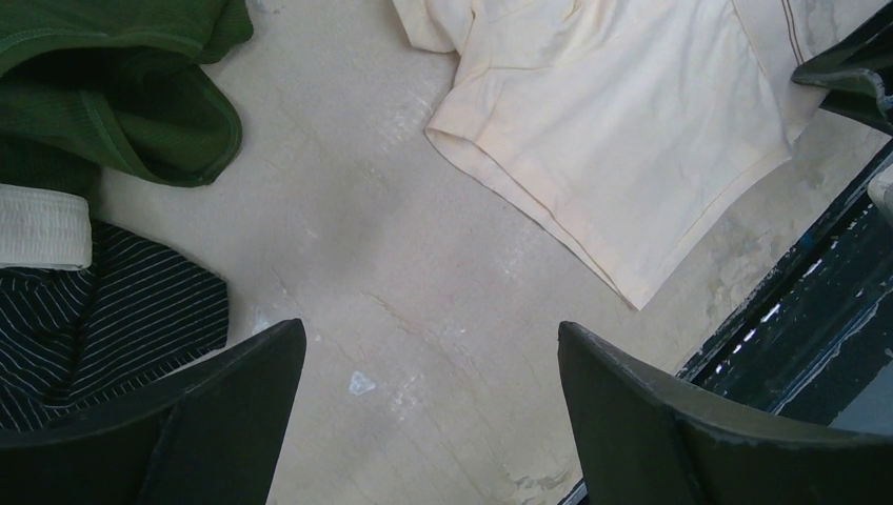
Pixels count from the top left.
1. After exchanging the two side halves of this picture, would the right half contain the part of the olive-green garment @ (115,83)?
yes
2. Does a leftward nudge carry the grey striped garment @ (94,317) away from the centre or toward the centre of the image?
away from the centre
